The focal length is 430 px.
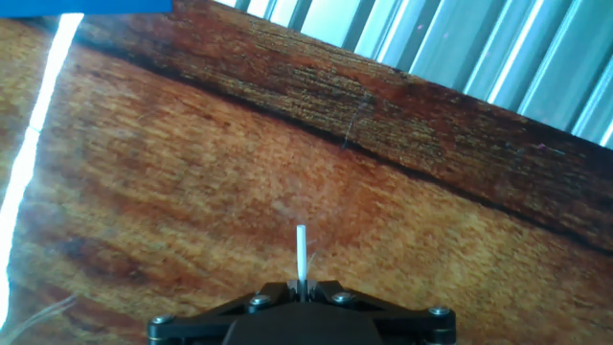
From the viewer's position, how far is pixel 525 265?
12.07 inches

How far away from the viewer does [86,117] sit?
0.33 metres

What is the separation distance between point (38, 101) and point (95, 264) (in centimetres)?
13.2

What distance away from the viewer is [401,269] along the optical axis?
1.040 ft

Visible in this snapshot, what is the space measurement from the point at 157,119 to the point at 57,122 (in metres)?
0.08

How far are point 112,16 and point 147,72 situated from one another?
46 mm

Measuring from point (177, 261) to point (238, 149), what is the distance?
101 mm

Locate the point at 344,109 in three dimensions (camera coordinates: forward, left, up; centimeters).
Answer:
(30.3, -2.4, 4.1)

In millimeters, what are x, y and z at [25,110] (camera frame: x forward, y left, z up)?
(330, 216, 44)

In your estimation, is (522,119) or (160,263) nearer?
(522,119)

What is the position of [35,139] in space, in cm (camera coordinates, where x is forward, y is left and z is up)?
(33.2, 20.9, 2.2)

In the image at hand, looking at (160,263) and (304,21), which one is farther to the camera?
(160,263)

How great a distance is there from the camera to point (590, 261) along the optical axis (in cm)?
30.1

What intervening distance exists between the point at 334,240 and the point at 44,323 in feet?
0.83

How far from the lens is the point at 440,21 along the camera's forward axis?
11.35 inches

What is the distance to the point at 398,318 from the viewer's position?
0.12 meters

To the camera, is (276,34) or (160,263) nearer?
(276,34)

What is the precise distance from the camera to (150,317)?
347mm

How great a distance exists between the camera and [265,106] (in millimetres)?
309

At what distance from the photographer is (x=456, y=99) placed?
0.29 meters

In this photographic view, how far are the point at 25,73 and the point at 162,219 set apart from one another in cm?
14.9
